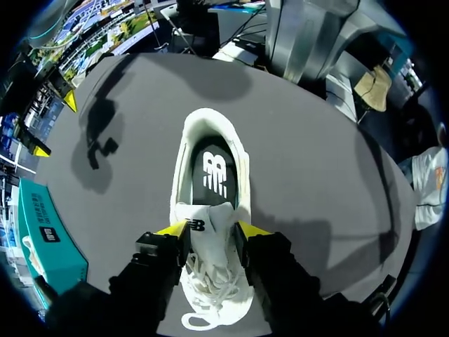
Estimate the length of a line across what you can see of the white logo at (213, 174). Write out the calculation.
True span ≈ 2.4 cm
Endpoints: (207, 175), (225, 174)
Span in the image = √((225 − 207)² + (175 − 174)²) = 18 px
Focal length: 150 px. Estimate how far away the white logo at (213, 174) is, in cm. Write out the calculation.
Distance = focal length × true span ÷ span in the image = 150 × 2.4 ÷ 18 = 20.0 cm
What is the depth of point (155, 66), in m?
0.324
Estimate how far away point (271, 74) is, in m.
0.288
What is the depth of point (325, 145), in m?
0.236
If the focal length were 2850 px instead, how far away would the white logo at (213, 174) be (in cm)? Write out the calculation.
Distance = focal length × true span ÷ span in the image = 2850 × 2.4 ÷ 18 = 380.0 cm
